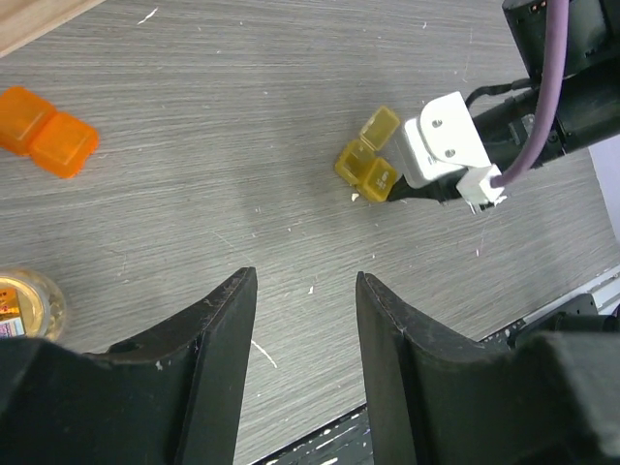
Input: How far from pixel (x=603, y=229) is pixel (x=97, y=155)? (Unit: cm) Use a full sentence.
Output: A straight line from pixel (x=97, y=155) to pixel (x=603, y=229) would be 72.7cm long.
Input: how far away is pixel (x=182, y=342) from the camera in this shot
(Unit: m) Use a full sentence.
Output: In this image, the depth of pixel (x=182, y=342) is roughly 0.076m.
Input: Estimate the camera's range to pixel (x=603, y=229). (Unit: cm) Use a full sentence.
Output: The camera sees pixel (x=603, y=229) at a depth of 61.9cm.
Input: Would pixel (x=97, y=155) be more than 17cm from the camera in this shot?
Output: Yes.
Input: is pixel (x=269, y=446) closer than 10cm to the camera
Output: No.
